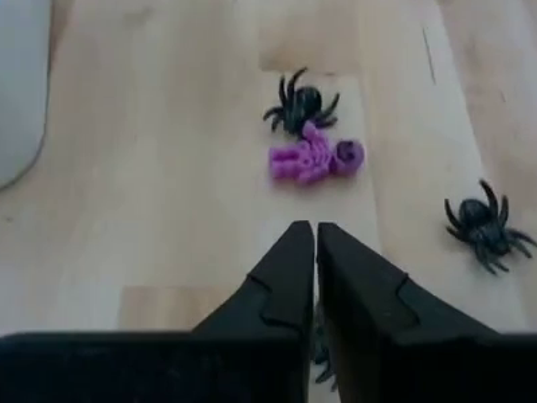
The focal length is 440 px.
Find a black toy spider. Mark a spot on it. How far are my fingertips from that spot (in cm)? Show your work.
Where the fingertips would meet: at (316, 241), depth ~ 11.0 cm
Black toy spider: at (301, 109), depth ~ 17.4 cm
Ahead = object depth - fingertip depth = 17.4 - 11.0 = 6.4 cm
Right of the fingertips ~ 0.0 cm
Down from the fingertips ~ -4.1 cm
Total distance = sqrt(ahead**2 + right**2 + down**2) = sqrt(6.4**2 + 0.0**2 + (-4.1)**2) = 7.6 cm
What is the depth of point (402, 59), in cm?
19.6
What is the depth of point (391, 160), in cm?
16.9
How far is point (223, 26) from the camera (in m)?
0.20
